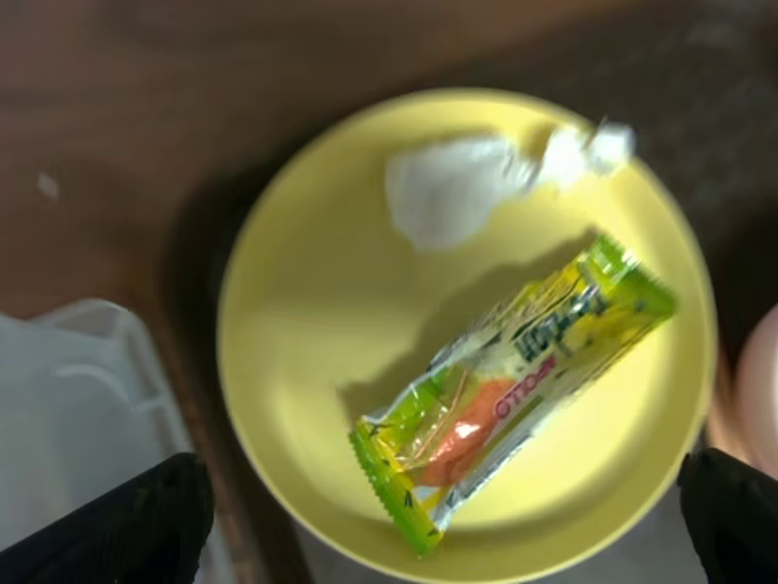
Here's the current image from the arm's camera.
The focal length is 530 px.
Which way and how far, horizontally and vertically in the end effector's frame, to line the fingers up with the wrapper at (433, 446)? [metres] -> You'd move 0.003 metres to the left and 0.067 metres down.
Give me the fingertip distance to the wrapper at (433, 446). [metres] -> 0.106 metres from the fingertips.
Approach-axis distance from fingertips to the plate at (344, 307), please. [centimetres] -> Approx. 12.4 centimetres.
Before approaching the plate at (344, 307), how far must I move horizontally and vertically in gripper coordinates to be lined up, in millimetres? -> The alignment correction needed for the plate at (344, 307) in the gripper's frame is 41 millimetres to the left and 30 millimetres down.
